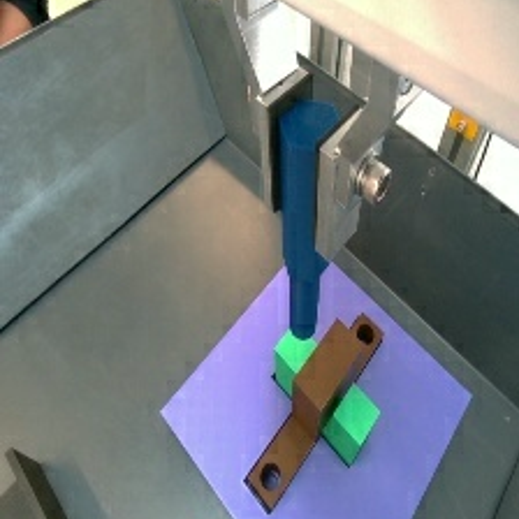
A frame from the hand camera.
If the lavender slab at [232, 397] were nudged slightly to the right from the camera's view, would the lavender slab at [232, 397] and the green block at [351, 422] end up further apart or closer together? closer together
Starting at the green block at [351, 422] and applying the offset to the lavender slab at [232, 397] twice, on which side of the lavender slab at [232, 397] do you land, right or left? left
